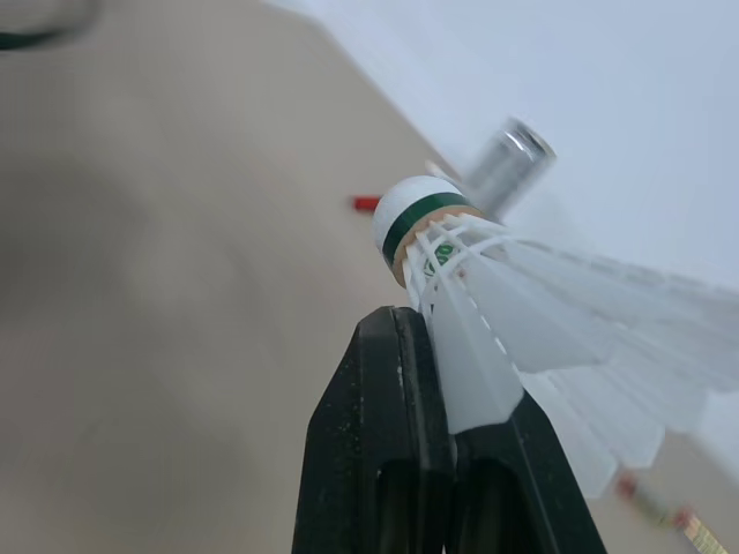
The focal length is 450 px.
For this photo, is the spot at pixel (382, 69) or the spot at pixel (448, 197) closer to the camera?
the spot at pixel (448, 197)
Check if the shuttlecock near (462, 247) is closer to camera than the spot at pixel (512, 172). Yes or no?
yes
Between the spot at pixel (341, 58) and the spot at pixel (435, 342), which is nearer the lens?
the spot at pixel (435, 342)
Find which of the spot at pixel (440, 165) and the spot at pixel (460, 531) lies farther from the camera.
the spot at pixel (440, 165)
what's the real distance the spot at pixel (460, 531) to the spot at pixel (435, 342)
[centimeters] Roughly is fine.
3 cm
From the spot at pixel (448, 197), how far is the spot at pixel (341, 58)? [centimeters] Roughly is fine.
81 cm
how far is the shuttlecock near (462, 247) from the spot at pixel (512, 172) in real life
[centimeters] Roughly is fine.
47 cm
